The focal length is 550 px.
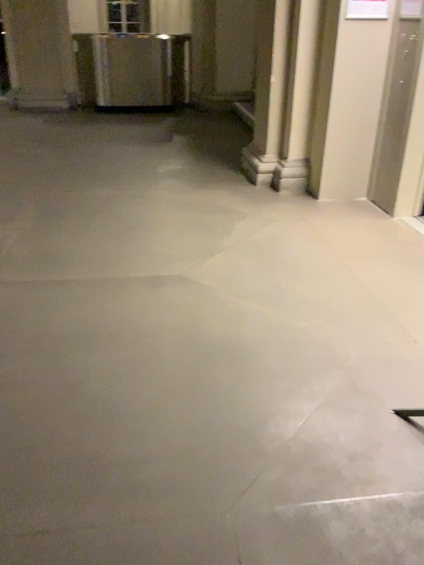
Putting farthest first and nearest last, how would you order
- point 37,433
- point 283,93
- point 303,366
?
point 283,93, point 303,366, point 37,433

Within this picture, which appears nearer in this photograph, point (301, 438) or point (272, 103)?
point (301, 438)

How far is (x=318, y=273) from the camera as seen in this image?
129 inches

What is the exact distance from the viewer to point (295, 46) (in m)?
4.39

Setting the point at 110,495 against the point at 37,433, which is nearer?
the point at 110,495

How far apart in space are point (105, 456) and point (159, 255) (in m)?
1.74

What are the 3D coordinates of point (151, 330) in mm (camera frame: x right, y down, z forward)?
(-292, 233, 2653)

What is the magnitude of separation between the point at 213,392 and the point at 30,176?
3461 millimetres

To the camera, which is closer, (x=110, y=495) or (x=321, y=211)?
(x=110, y=495)

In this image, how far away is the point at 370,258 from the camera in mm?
3497

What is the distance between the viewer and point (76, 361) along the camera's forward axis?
240cm

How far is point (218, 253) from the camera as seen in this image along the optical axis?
3517 millimetres

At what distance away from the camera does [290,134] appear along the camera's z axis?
15.2 feet

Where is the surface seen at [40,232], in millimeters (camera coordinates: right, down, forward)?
(-1169, -339, 3747)

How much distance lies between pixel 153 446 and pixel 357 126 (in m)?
3.27

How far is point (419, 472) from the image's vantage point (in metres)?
1.86

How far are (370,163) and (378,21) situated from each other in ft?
3.38

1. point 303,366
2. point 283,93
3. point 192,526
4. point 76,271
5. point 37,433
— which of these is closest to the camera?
point 192,526

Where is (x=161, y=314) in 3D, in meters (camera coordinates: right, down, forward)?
(-0.26, 0.17, 2.79)

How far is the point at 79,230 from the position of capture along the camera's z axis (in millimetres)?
3804

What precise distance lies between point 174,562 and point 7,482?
0.63m

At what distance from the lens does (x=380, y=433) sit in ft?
6.65

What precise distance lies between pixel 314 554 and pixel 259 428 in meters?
0.55
